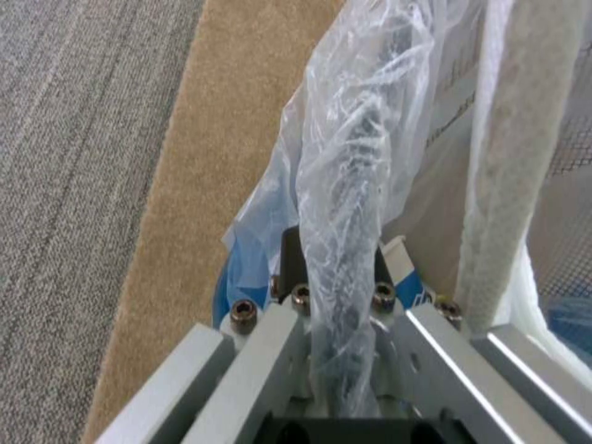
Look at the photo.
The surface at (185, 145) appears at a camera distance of 444 millimetres.
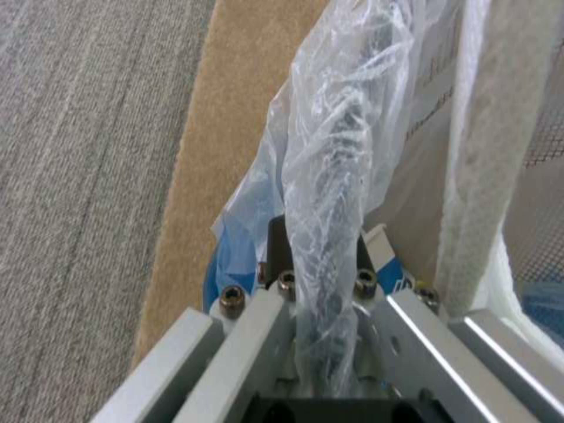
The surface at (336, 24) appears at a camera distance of 117 millimetres.
